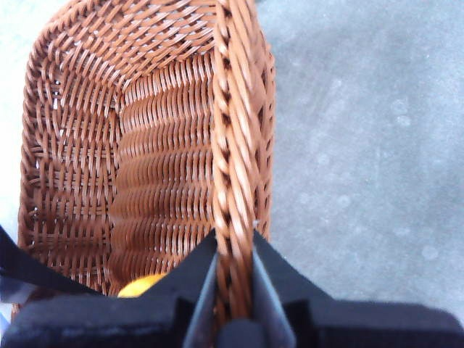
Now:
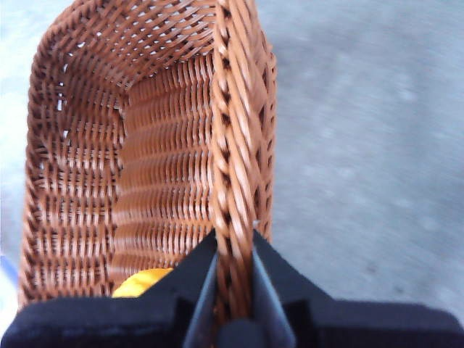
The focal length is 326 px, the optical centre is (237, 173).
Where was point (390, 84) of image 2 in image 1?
[386, 109]
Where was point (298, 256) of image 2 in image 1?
hidden
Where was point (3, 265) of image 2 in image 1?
out of view
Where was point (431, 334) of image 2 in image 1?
on the gripper
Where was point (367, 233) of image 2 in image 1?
[369, 263]
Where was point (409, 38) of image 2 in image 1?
[403, 63]
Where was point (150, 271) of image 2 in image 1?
hidden
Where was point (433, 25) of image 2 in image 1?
[427, 50]
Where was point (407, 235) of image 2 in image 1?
[409, 266]
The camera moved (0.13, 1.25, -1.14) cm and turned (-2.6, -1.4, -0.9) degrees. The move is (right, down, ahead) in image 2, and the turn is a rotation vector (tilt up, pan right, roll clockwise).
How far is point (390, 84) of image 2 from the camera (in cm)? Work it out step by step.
Match in image 1: (386, 109)
Lens distortion: small
Without the rotation = (386, 109) rotated by (2.6, 1.4, 0.9) degrees = (398, 95)
Parallax in y = 95 - 84 = 11 px
Pixels from centre = 95 - 173 = -78 px
Depth = (focal length * move down - pixels from centre * move ahead) / parallax = (326 * 1.25 - (-78) * (-1.14)) / 11 = (407.5 - 88.92) / 11 = 318.58 / 11 = 29.0 cm
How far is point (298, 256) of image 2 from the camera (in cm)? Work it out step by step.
Match in image 1: hidden, so can't triangulate
Depth: about 29.4 cm
